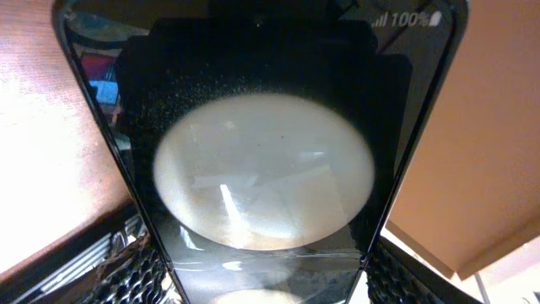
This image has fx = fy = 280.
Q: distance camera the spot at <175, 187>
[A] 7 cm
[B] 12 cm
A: [A]
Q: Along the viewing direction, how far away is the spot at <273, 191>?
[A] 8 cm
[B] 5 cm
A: [A]
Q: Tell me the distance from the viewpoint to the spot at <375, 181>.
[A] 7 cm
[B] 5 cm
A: [A]
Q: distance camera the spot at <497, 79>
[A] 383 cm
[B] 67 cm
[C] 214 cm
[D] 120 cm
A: [B]
